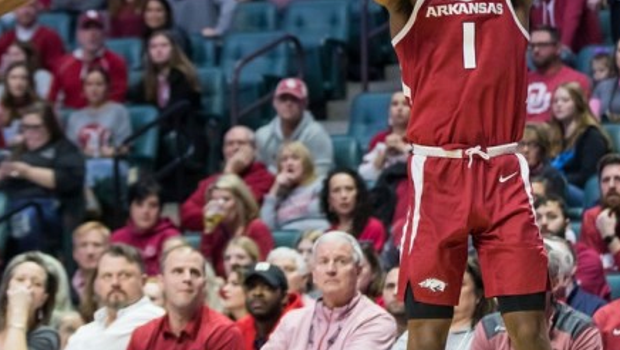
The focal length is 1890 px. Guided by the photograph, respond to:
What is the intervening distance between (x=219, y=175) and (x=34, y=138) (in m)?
1.57

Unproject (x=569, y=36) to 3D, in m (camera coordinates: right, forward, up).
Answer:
(1.86, 13.51, 0.99)

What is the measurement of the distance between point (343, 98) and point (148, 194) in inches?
110

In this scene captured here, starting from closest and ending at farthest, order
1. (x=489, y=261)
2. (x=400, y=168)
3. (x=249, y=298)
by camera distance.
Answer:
(x=489, y=261), (x=249, y=298), (x=400, y=168)

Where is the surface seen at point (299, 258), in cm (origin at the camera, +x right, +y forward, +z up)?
(-6, 1047, -46)

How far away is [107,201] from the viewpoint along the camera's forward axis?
13.3 m

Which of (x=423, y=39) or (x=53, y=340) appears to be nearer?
(x=423, y=39)

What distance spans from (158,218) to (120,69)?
2.24 m

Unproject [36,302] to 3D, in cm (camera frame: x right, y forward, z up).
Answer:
(-148, 1030, -69)

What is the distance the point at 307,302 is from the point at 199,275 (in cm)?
86

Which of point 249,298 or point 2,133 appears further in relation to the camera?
point 2,133

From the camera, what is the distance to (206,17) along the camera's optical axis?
49.3 ft

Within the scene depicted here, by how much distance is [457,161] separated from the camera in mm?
6466

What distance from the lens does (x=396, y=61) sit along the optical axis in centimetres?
1478

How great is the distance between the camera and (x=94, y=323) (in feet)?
32.6

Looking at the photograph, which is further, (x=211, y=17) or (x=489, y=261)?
(x=211, y=17)

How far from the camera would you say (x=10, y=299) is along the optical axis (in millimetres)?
10133

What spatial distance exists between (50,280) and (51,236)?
264cm

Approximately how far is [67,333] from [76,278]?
1553 mm

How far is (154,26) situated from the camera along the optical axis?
14.5m

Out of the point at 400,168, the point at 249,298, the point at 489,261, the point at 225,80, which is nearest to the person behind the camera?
the point at 489,261

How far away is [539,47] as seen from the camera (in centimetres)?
1257

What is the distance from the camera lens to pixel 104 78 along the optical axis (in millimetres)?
13837
